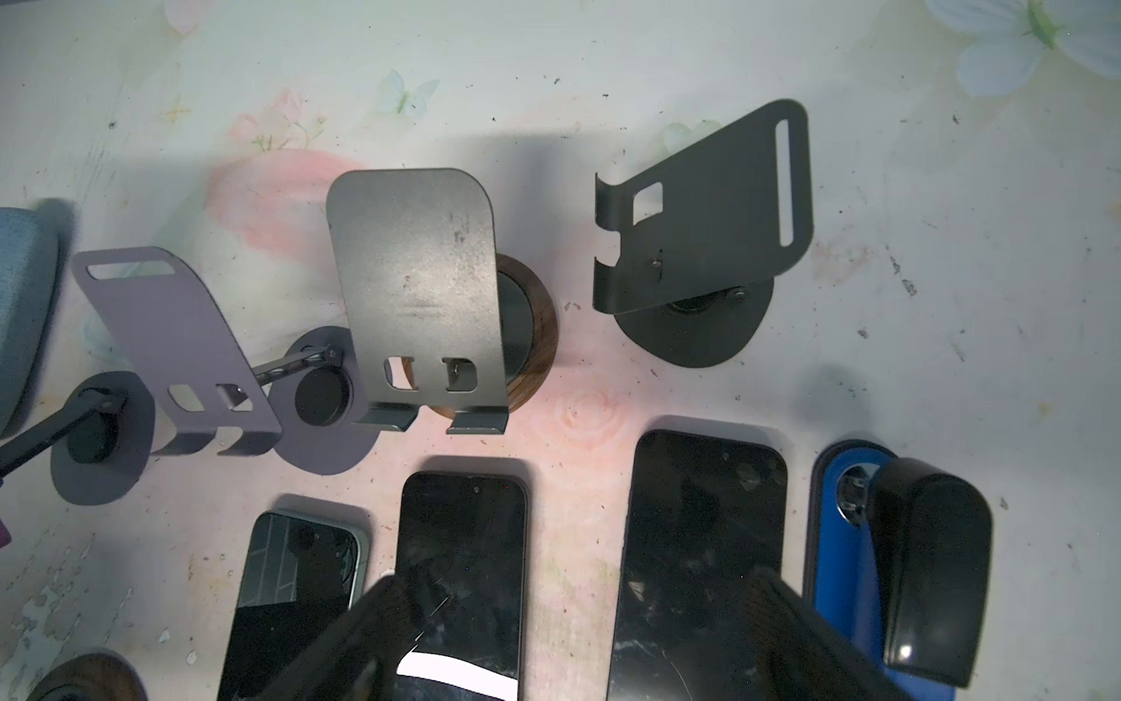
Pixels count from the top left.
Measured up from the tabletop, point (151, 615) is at 0.0 centimetres.
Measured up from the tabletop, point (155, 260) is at 10.6 centimetres.
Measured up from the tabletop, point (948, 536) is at 5.9 centimetres.
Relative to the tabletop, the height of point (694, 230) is 7.0 centimetres.
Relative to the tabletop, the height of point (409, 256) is 7.9 centimetres.
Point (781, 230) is 8.3 centimetres above the tabletop.
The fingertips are 11.7 centimetres off the tabletop.
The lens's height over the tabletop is 21.7 centimetres.
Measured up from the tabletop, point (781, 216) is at 8.4 centimetres.
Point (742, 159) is 8.3 centimetres above the tabletop.
